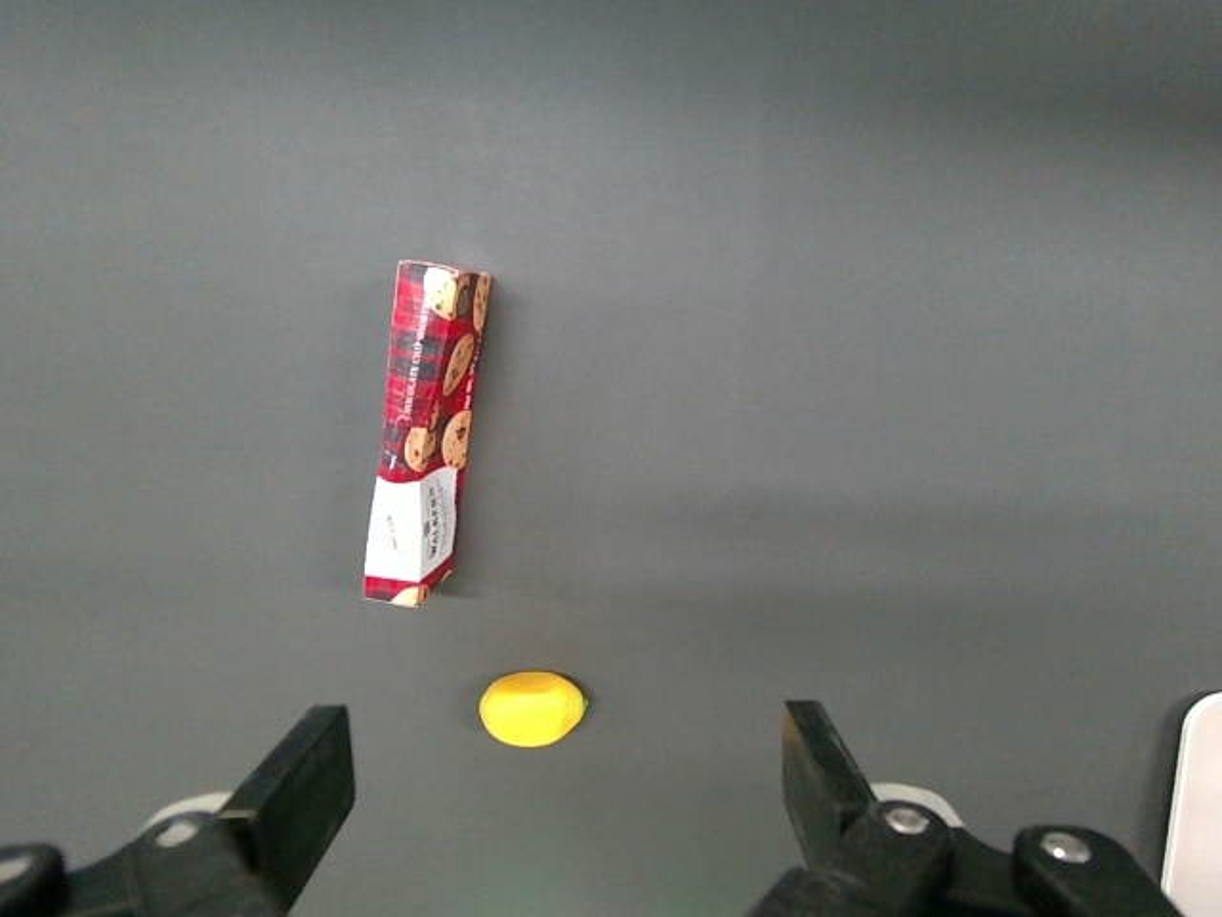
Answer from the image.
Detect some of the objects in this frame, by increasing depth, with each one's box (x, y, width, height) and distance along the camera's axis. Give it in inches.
red cookie box: [365, 260, 128, 346]; 18.5 in
yellow lemon: [479, 671, 109, 76]; 22.3 in

